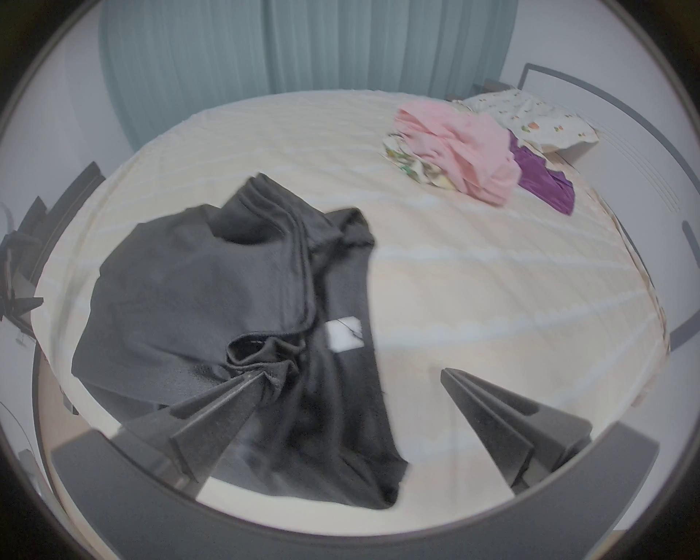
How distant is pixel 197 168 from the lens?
26.5cm

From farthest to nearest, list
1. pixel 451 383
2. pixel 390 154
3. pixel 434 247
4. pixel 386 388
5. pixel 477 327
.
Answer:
pixel 390 154 → pixel 434 247 → pixel 477 327 → pixel 386 388 → pixel 451 383

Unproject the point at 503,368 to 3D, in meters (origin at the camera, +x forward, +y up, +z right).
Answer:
(0.113, -0.068, 0.119)

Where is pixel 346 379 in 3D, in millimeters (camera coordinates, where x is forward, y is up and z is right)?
(107, -60, -1)

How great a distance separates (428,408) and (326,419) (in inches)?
2.57

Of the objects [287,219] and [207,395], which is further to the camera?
[287,219]

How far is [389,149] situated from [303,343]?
0.289 meters

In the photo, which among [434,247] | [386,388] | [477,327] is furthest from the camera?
[434,247]

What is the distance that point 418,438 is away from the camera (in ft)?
0.305

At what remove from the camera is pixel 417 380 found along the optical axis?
0.370 ft

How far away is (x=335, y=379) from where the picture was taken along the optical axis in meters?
0.102

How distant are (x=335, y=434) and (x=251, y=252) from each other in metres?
0.126

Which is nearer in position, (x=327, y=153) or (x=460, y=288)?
(x=460, y=288)

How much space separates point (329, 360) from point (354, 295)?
0.053 meters

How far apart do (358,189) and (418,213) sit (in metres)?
0.076

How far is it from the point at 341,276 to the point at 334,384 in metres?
0.079

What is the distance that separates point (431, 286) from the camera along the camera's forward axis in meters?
0.150

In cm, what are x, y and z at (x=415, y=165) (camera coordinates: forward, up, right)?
(21.6, 15.0, 8.6)

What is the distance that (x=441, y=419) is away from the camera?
9.8 cm

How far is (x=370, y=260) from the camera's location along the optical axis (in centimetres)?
16.2

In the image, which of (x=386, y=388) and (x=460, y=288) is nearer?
(x=386, y=388)

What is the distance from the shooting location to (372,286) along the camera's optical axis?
15.0 cm

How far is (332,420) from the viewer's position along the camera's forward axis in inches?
3.51
